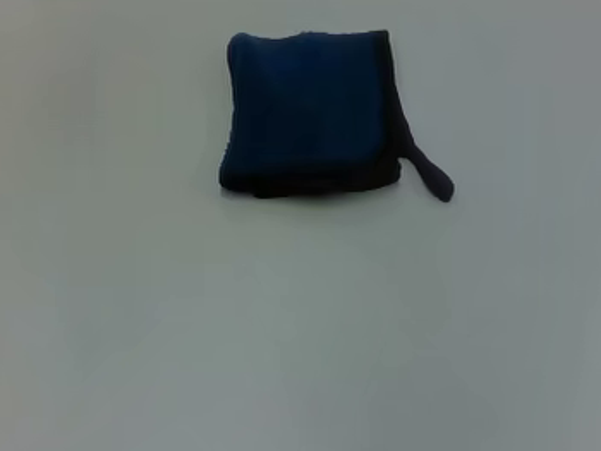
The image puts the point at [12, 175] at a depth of 595 millimetres.
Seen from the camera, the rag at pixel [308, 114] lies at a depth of 603 millimetres.
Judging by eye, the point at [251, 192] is 588 millimetres from the camera.
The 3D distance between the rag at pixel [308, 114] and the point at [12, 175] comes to 172 millimetres.
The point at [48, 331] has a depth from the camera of 536 millimetres.
